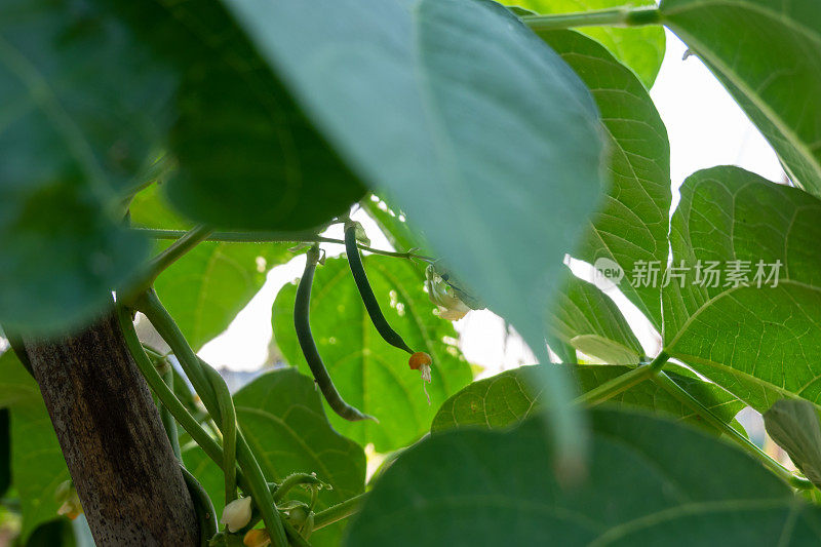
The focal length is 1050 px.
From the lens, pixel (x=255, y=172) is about 240 mm away.
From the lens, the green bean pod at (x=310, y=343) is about 375 mm away.
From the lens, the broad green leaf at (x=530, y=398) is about 363 mm away.
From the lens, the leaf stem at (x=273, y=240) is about 317 mm away.
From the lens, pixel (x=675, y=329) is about 360 mm away.
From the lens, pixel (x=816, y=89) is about 282 mm away.
